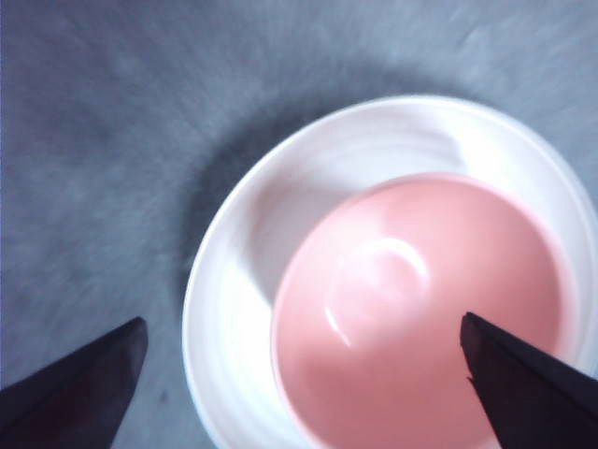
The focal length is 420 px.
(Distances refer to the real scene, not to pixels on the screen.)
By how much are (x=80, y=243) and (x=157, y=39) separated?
9.7 centimetres

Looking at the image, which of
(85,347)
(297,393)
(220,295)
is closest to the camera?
(85,347)

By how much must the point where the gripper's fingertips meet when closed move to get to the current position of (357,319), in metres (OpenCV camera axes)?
(0.025, 0.018, 0.089)

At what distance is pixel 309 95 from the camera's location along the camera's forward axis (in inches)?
7.71

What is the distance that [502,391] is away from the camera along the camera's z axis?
0.100 m

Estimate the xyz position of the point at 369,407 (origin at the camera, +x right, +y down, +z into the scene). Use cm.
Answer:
(2.8, 8.0, 18.8)

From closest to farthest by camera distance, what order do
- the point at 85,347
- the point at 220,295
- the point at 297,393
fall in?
the point at 85,347 < the point at 297,393 < the point at 220,295

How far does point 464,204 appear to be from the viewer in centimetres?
16.9

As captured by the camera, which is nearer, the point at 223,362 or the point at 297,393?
the point at 297,393

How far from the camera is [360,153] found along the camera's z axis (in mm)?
191

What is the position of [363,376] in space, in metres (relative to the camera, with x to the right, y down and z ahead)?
(0.027, 0.071, 0.200)

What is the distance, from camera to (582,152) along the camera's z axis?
8.73 inches

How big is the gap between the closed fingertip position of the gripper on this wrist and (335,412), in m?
0.075

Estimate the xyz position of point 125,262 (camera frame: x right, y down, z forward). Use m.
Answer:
(-0.084, 0.017, 0.198)

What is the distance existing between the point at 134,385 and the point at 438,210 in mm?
135

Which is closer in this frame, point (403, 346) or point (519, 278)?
point (519, 278)

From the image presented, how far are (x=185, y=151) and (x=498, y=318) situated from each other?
16.0 centimetres

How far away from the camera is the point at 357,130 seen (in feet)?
0.603

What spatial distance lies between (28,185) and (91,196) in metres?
0.026

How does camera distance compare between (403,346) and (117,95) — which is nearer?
(117,95)

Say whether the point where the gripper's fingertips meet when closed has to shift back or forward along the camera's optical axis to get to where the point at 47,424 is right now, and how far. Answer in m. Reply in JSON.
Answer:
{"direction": "back", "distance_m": 0.041}

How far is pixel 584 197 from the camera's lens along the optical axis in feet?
0.679

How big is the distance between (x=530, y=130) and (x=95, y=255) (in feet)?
0.717

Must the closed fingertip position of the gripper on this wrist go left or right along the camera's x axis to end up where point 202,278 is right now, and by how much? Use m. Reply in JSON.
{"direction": "left", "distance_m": 0.046}

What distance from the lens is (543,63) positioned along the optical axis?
21.1cm

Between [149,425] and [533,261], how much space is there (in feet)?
0.633

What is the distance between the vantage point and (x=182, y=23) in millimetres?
185
